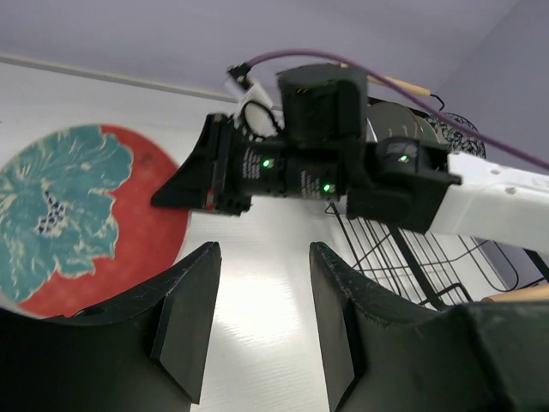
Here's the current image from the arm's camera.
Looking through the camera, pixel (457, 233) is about 27.8 centimetres away.
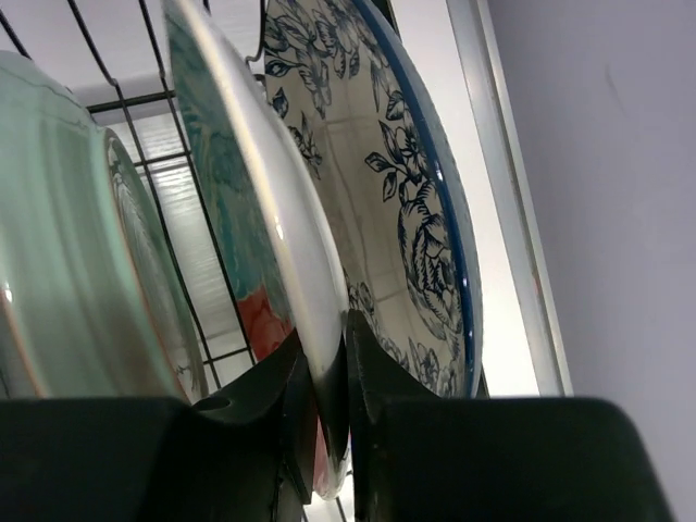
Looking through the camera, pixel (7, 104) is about 11.5 centimetres away.
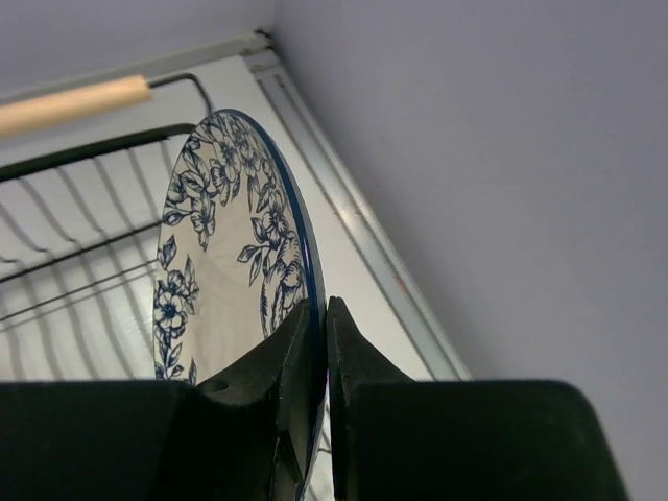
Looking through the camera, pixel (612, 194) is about 29.0 centimetres away.
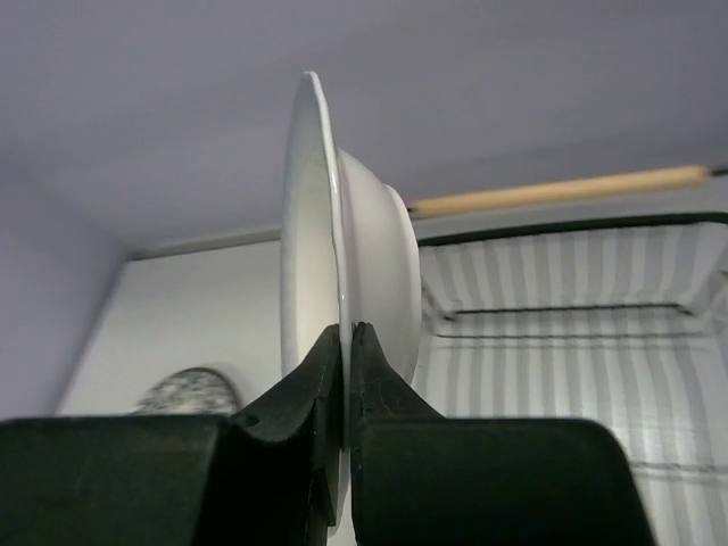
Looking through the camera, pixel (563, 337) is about 52.4 centimetres away.
